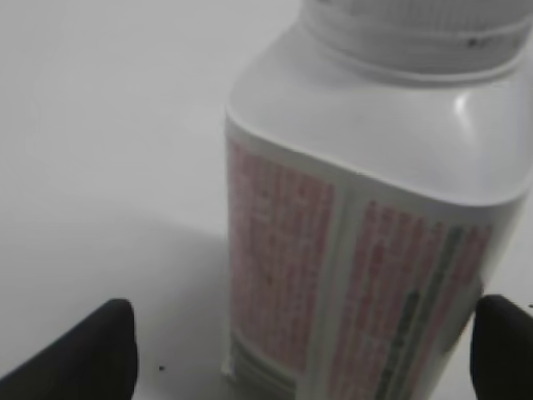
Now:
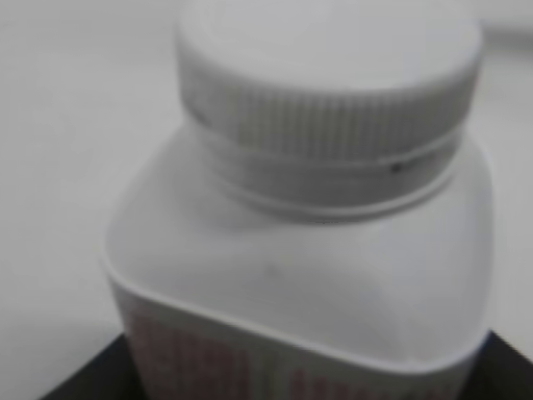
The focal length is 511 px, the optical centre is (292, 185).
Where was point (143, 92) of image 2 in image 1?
[255, 44]
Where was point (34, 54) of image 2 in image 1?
[158, 2]
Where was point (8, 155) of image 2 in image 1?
[142, 85]
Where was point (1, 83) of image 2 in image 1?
[131, 24]
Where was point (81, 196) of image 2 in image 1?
[205, 125]
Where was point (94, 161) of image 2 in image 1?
[214, 99]
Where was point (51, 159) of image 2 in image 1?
[178, 93]
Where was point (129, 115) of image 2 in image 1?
[244, 63]
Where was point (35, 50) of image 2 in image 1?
out of view
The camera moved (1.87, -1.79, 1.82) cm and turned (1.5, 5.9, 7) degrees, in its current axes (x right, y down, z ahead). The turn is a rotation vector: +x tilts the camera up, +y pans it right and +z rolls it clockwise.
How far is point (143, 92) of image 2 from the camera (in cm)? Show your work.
Same point in image 1: (255, 44)
Lens distortion: small
Without the rotation = (255, 44) rotated by (-1.5, -5.9, -7) degrees = (186, 65)
Shift in x = 186 - 143 = 43 px
Pixels from centre = 186 - 292 = -106 px
Depth = (focal length * move right - pixels from centre * move ahead) / shift = (511 * 1.87 - (-106) * 1.82) / 43 = (955.57 - (-192.92)) / 43 = 1148.49 / 43 = 26.7 cm
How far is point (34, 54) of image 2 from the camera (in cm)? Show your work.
Same point in image 1: (158, 2)
Lens distortion: small
Without the rotation = (158, 2) rotated by (-1.5, -5.9, -7) degrees = (80, 32)
Shift in x = 80 - 34 = 46 px
Pixels from centre = 80 - 292 = -212 px
Depth = (focal length * move right - pixels from centre * move ahead) / shift = (511 * 1.87 - (-212) * 1.82) / 46 = (955.57 - (-385.84)) / 46 = 1341.41 / 46 = 29.2 cm
